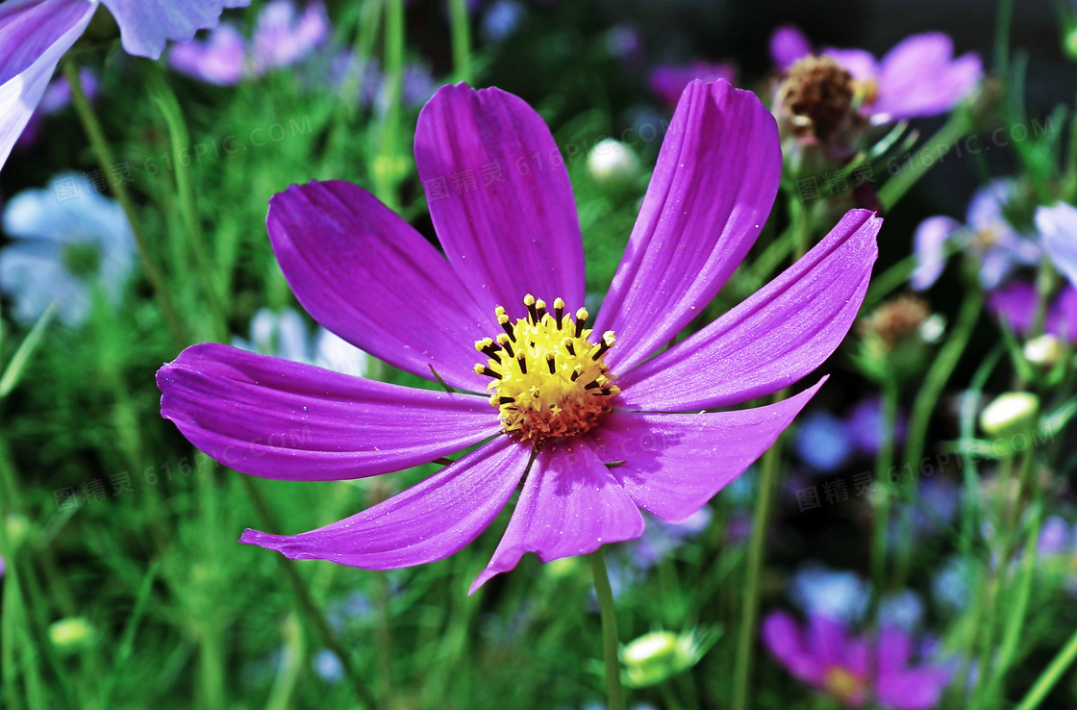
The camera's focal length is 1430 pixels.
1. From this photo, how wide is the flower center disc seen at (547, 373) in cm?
1.5 centimeters
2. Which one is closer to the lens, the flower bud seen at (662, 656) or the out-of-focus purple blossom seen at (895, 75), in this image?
the flower bud
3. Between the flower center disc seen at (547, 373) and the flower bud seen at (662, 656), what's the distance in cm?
3.8 centimeters
